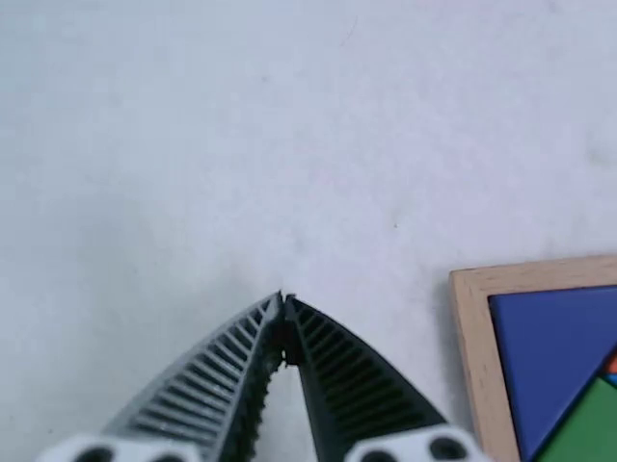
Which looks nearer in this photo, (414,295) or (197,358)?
(197,358)

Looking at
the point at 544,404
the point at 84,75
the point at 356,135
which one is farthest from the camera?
the point at 84,75

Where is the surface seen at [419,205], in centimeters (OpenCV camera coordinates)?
(4.1, -1.0, 16.2)

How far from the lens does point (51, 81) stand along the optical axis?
0.220 meters

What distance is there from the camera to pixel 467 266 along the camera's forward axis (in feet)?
0.498

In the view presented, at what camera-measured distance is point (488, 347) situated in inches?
5.37

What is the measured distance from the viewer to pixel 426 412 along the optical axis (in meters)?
0.085

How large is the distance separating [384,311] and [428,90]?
9.0 centimetres

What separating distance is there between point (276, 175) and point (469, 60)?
91 mm

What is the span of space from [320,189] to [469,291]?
2.63 inches

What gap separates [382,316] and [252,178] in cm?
7.6

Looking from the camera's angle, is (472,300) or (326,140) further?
(326,140)

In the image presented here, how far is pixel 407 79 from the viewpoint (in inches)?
7.04

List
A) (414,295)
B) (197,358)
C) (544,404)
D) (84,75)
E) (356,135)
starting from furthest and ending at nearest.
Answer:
1. (84,75)
2. (356,135)
3. (414,295)
4. (544,404)
5. (197,358)

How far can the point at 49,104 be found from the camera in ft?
0.705

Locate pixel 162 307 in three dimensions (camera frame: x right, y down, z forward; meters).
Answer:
(-0.057, 0.030, 0.170)

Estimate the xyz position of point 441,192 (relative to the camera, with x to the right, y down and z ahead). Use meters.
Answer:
(0.049, -0.014, 0.161)

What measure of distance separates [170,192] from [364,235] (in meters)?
0.085

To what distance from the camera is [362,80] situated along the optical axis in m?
0.183

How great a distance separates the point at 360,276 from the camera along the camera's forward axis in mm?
158

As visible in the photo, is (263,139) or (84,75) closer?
(263,139)

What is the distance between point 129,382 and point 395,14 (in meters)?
0.185

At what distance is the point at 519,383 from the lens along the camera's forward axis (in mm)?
131
